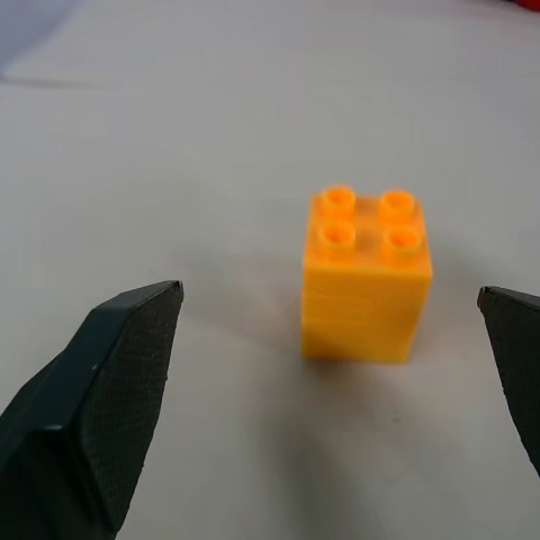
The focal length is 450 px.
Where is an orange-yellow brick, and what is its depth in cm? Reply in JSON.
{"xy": [367, 261], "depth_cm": 11.4}
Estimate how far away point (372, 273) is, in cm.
11.2
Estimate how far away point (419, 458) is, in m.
0.111
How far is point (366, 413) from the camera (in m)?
0.122
